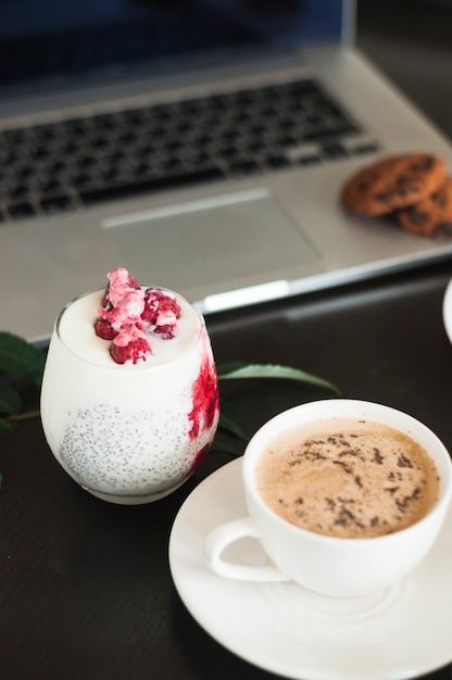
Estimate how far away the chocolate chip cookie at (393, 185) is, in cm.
87.4
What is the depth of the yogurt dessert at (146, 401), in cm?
57.7
